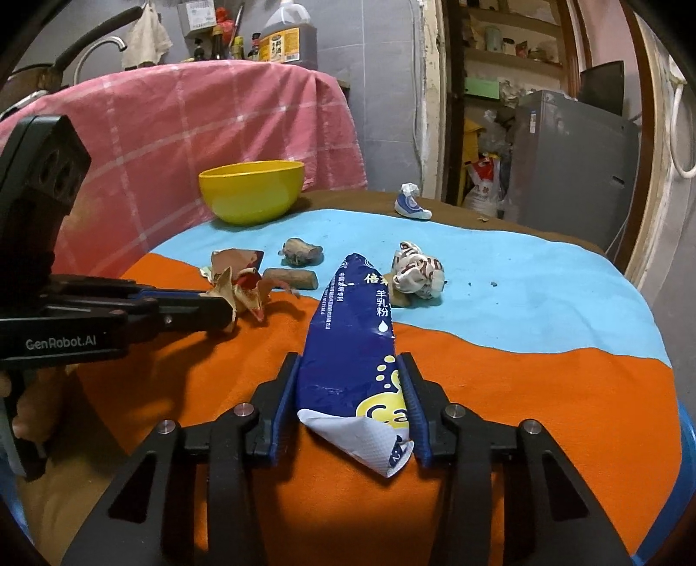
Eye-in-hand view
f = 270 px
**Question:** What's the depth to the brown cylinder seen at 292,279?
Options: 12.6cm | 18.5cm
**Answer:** 18.5cm

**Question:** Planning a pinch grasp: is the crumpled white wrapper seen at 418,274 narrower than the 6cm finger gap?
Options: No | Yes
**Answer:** Yes

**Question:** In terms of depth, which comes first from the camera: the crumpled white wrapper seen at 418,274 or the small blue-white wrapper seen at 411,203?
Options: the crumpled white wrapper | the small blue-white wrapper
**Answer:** the crumpled white wrapper

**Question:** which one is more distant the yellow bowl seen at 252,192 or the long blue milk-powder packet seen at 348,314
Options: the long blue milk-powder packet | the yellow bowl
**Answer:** the yellow bowl

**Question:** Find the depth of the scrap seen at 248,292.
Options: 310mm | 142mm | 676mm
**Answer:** 142mm

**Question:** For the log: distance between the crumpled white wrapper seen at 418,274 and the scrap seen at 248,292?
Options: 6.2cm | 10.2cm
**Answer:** 10.2cm

